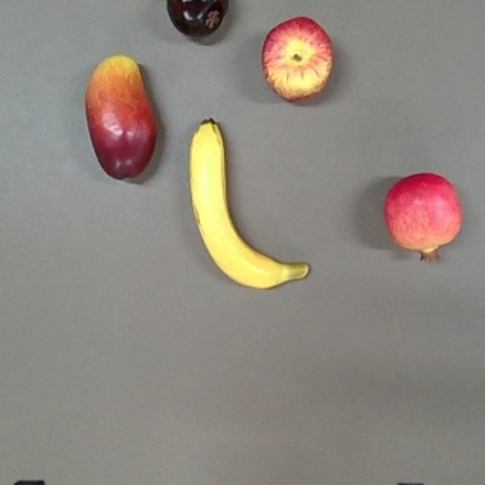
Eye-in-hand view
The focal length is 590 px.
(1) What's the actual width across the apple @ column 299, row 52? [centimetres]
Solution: 6.8
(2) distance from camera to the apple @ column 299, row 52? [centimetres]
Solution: 55.5
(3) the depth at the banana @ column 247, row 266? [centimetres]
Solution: 61.8
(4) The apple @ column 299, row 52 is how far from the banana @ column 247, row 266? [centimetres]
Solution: 21.4
